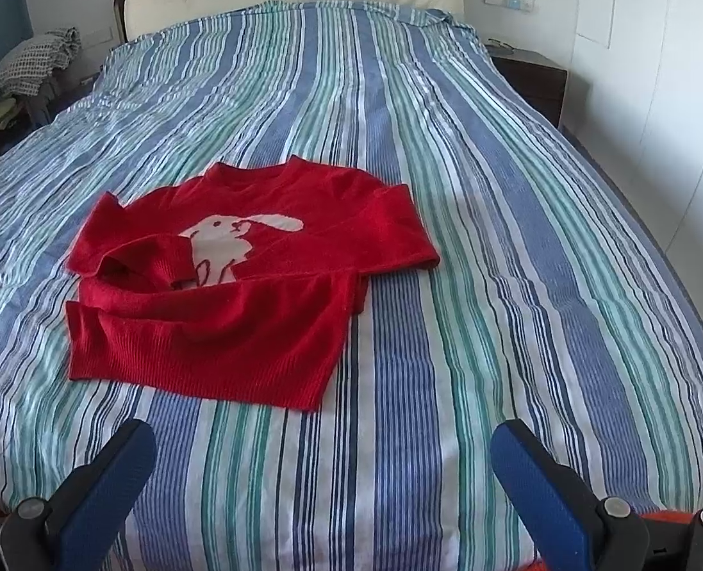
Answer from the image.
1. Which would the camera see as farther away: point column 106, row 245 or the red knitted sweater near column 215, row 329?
point column 106, row 245
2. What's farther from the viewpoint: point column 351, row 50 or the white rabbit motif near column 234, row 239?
point column 351, row 50
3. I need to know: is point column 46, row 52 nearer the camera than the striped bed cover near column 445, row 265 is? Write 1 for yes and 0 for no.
0
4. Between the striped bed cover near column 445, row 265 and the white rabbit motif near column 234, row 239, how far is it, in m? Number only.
0.260
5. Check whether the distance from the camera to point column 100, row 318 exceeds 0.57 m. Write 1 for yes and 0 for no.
0
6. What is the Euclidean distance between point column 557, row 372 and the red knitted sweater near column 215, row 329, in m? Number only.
0.326
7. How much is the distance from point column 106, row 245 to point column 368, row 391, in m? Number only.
0.396
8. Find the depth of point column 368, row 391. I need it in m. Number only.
0.331
